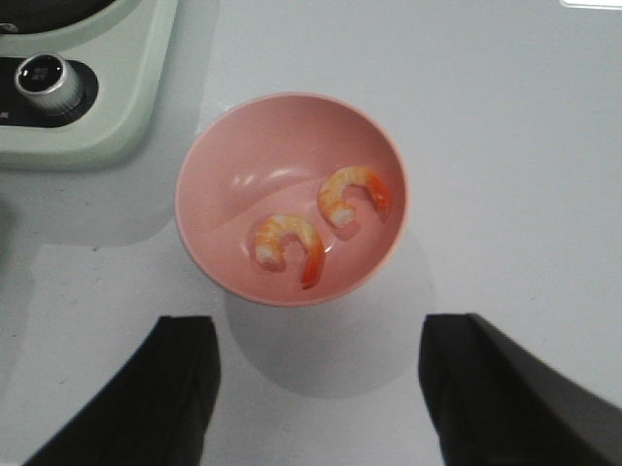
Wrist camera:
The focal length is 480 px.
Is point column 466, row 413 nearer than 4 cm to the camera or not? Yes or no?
no

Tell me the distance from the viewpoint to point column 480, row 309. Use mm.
roughly 302 mm

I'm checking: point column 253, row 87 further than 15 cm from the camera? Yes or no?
yes

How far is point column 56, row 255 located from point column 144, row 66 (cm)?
roughly 14.2 cm

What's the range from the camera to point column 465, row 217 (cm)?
roughly 32.5 cm

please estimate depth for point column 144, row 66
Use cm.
roughly 31.4 cm

